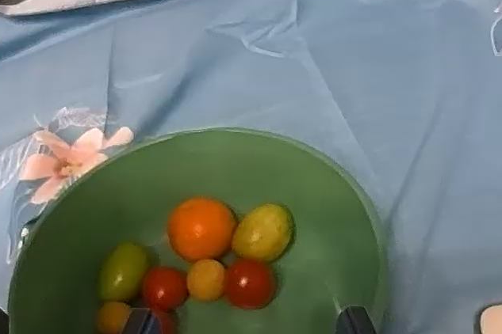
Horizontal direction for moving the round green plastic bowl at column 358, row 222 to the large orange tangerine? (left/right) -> Left
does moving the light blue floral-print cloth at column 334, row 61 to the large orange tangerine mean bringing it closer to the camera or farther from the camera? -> Closer
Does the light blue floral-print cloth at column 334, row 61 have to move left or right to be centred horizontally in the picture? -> Left
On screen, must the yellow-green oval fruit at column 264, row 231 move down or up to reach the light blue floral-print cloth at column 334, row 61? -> Up
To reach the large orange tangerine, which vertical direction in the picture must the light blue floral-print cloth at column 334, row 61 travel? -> Down
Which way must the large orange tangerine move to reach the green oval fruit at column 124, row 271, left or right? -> Left
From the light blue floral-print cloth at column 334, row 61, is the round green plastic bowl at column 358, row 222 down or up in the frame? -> Down
